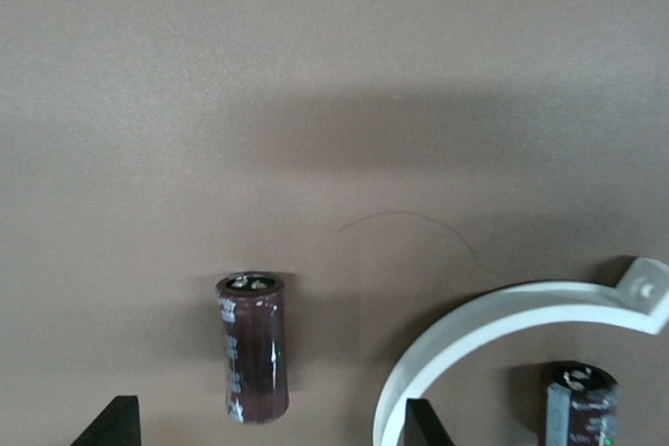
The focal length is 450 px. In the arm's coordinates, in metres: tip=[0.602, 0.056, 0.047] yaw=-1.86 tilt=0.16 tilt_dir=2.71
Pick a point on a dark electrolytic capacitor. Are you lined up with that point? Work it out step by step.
Dark electrolytic capacitor: at (253, 346)
Where the gripper would land: (278, 377)
Gap right in the picture ≈ -0.009 m
Gap up in the picture ≈ 0.017 m
Picture right, in the arm's axes = (cos(yaw), sin(yaw)) = (cos(-1.86), sin(-1.86)) = (-0.285, -0.958)
Picture up, in the arm's axes = (-sin(yaw), cos(yaw)) = (0.958, -0.285)
Move = gap right × picture right + gap up × picture up = -0.009 × (-0.285, -0.958) + 0.017 × (0.958, -0.285) = (0.019, 0.004) m
Target = tip + move = (0.602, 0.056) + (0.019, 0.004) = (0.621, 0.060) m
Distance to move = √(0.019² + 0.004²) = 0.019 m
Lined up (within 0.02 m)? 0.019 < 0.02, so yes
